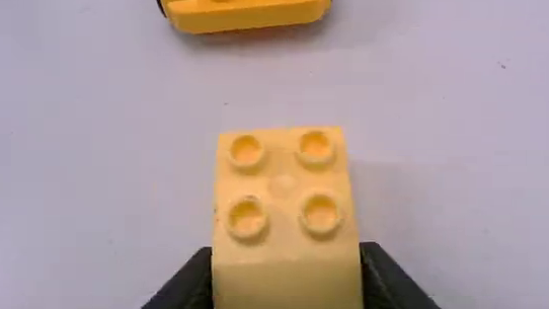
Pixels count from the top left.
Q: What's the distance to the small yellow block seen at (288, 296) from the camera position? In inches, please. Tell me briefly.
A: The range from the camera to the small yellow block seen at (288, 296) is 3.1 inches.
